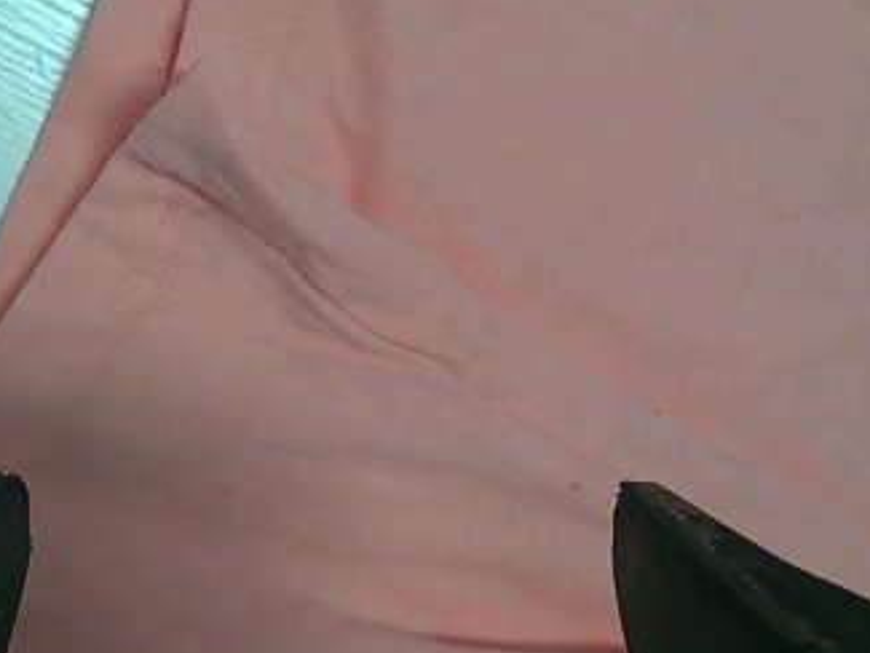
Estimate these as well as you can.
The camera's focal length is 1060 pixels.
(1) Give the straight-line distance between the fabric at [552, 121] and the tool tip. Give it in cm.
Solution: The fabric is 16.0 cm away.
